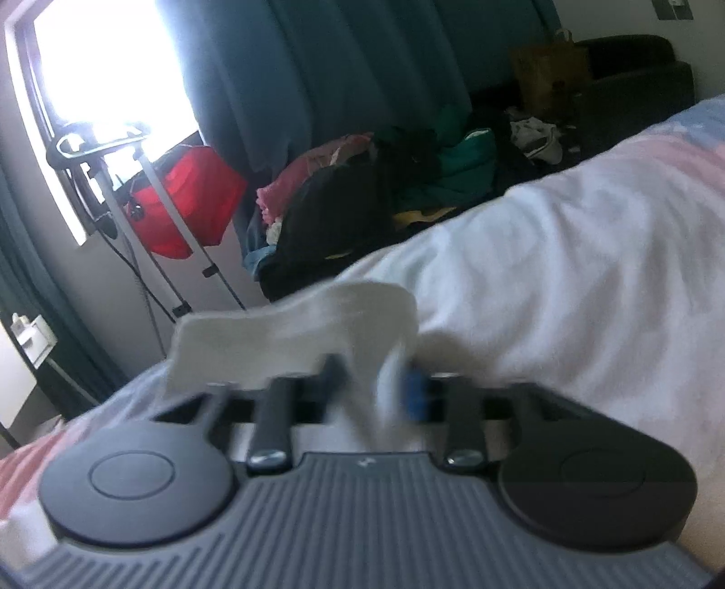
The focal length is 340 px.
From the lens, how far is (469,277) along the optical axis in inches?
8.03

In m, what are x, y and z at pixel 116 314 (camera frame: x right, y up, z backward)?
(-1.175, -0.131, -1.244)

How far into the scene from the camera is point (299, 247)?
0.756 meters

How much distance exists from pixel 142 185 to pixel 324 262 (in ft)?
1.834

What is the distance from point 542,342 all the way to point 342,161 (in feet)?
2.275

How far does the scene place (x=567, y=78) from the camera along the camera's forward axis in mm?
835

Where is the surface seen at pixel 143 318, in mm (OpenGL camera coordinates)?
(-1016, -146, -1275)

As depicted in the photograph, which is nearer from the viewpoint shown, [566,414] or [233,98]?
[566,414]

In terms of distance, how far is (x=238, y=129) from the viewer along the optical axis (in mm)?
998

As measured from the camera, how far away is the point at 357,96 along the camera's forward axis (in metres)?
1.031

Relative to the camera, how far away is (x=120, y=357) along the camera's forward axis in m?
1.321

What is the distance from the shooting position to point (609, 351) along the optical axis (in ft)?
0.398

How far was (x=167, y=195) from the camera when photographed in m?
0.768

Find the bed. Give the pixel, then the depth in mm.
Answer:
(589, 253), 163 mm

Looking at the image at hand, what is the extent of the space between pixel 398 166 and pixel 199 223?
1.832ft

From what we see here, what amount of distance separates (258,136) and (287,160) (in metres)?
0.134

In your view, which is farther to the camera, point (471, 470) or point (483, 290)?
point (483, 290)

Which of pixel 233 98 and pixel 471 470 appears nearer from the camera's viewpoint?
pixel 471 470
